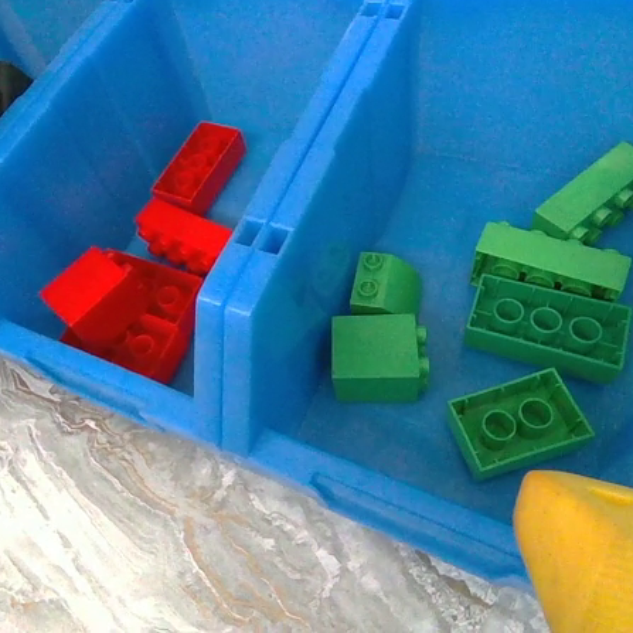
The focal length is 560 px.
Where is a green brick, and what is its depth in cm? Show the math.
Location: (519, 424)
Opposite edges: (457, 443), (577, 405)
Apparent size = sqrt((577 - 457)^2 + (443 - 405)^2) = 126 px
Real size: about 5.2 cm
Distance = focal length * real size / apparent size = 560 * 5.2 / 126 = 23.1 cm
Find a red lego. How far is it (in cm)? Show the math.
Location: (211, 155)
Opposite edges: (178, 150), (226, 182)
Apparent size = sqrt((226 - 178)^2 + (182 - 150)^2) = 58 px
Real size: about 3.8 cm
Distance = focal length * real size / apparent size = 560 * 3.8 / 58 = 36.7 cm
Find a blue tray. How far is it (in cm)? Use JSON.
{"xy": [412, 105], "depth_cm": 30.6}
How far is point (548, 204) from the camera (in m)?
0.272
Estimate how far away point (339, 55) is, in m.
0.249
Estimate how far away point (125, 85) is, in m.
0.327
